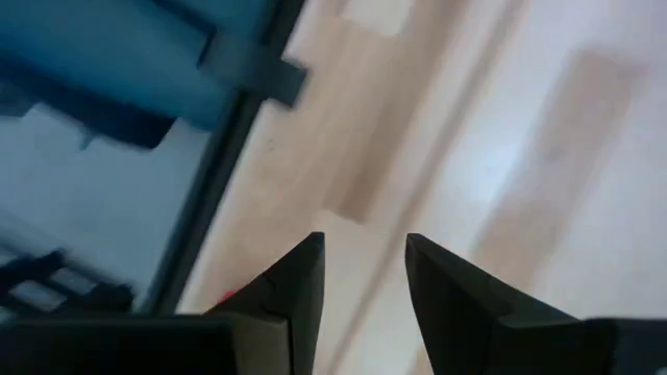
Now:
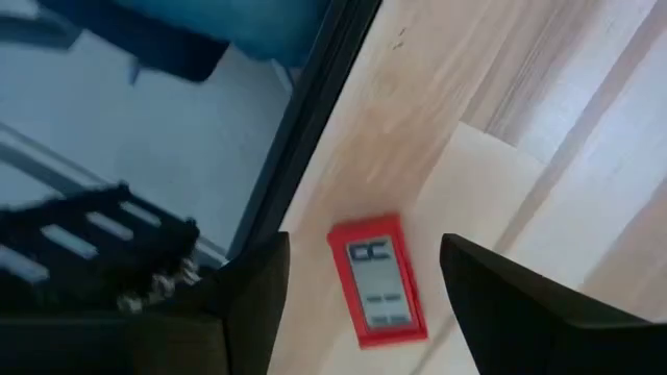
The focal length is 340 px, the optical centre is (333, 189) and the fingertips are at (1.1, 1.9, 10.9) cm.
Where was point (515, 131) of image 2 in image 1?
[361, 213]
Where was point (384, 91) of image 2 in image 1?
[259, 183]
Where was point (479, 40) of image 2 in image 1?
[328, 148]
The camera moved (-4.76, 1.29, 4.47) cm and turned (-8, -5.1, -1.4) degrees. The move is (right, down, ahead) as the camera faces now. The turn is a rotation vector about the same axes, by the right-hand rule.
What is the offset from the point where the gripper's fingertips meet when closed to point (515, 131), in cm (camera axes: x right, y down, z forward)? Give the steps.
In image 1: (361, 213)
Lens distortion: small
Without the rotation = (361, 213) rotated by (8, 5.1, 1.4) degrees = (392, 166)
Disparity in x = 392 - 515 = -123 px
Pixels from centre = 392 - 333 = 59 px
Depth = (focal length × move right - pixels from centre × move ahead) / disparity = (340 × (-4.76) - 59 × 4.47) / (-123) = (-1618.4 - 263.73) / (-123) = -1882.13 / (-123) = 15.3 cm
Right of the camera = (x - centre x) × depth / focal length = (515 - 333) × 15.3 / 340 = 8.2 cm
Down from the camera = (y - centre y) × depth / focal length = (131 - 189) × 15.3 / 340 = -2.6 cm
Offset = (right, down, depth) - fingertips = (8.2, -2.6, 15.3) - (1.1, 1.9, 10.9) = (7.1, -4.5, 4.4) cm
If I closed now, would that point be between the fingertips? no
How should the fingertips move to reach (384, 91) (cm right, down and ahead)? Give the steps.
In image 1: (259, 183)
Lens distortion: small
Without the rotation = (259, 183) rotated by (8, 5.1, 1.4) degrees = (290, 134)
Disparity in x = 290 - 384 = -94 px
Pixels from centre = 290 - 333 = -43 px
Depth = (focal length × move right - pixels from centre × move ahead) / disparity = (340 × (-4.76) - (-43) × 4.47) / (-94) = (-1618.4 - (-192.21)) / (-94) = -1426.19 / (-94) = 15.2 cm
Right of the camera = (x - centre x) × depth / focal length = (384 - 333) × 15.2 / 340 = 2.3 cm
Down from the camera = (y - centre y) × depth / focal length = (91 - 189) × 15.2 / 340 = -4.4 cm
Offset = (right, down, depth) - fingertips = (2.3, -4.4, 15.2) - (1.1, 1.9, 10.9) = (1.2, -6.3, 4.3) cm
If I closed now, would that point be between the fingertips? no
